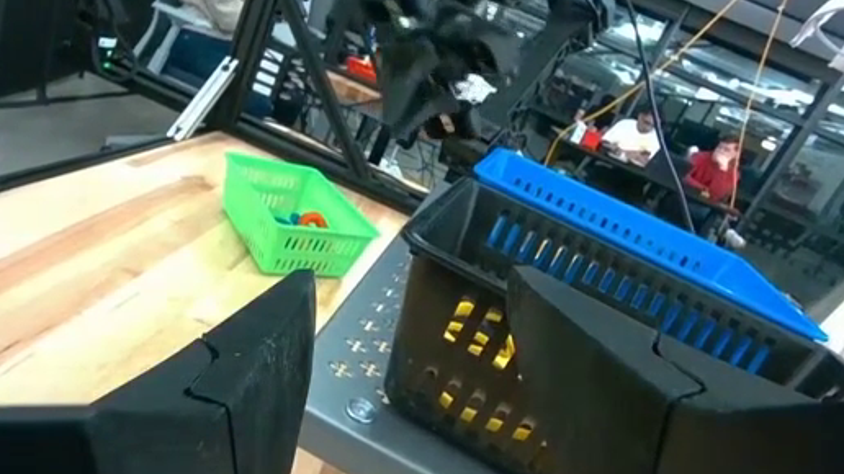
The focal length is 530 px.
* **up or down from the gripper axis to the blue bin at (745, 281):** down
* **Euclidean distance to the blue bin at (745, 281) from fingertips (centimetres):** 24.8
